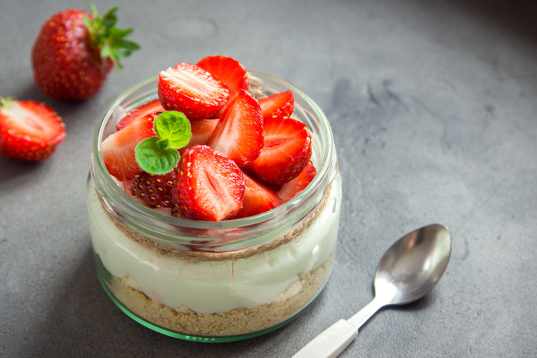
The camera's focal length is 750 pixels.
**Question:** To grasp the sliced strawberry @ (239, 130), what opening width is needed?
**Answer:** 16 mm.

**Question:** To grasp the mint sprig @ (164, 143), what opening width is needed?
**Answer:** 12 mm.

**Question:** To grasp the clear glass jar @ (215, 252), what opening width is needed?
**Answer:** 85 mm.

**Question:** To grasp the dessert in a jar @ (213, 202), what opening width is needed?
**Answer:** 87 mm.

